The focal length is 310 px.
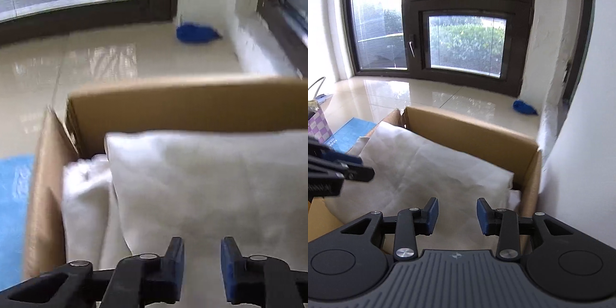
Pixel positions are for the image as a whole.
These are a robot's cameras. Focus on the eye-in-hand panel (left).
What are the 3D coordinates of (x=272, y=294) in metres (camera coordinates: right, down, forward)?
(0.029, 0.035, 0.068)

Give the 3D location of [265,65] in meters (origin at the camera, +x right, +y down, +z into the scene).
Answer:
(0.251, -0.207, 0.663)

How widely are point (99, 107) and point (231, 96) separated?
0.475ft

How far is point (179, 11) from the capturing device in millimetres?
939

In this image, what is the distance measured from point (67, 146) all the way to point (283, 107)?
248 millimetres

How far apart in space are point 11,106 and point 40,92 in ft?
0.284

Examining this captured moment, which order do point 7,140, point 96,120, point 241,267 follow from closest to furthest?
1. point 241,267
2. point 96,120
3. point 7,140

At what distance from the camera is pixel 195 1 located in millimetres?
902

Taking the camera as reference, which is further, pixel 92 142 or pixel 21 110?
pixel 21 110

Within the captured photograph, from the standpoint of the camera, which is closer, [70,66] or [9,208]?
[9,208]

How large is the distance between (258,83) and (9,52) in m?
0.907

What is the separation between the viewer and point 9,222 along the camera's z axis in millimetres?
394

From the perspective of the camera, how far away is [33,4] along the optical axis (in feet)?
3.004

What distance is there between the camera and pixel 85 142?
0.358 m

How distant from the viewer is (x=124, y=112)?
34.2cm

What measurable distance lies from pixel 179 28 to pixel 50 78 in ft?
1.406

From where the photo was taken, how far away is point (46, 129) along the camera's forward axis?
303 mm

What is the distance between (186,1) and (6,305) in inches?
39.39

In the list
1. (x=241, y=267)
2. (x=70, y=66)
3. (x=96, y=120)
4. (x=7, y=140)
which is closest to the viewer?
(x=241, y=267)

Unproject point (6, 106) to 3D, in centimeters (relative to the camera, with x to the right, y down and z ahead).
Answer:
(-38.2, -12.2, 73.4)

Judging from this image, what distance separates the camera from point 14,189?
43.2 cm

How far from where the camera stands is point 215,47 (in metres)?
0.888
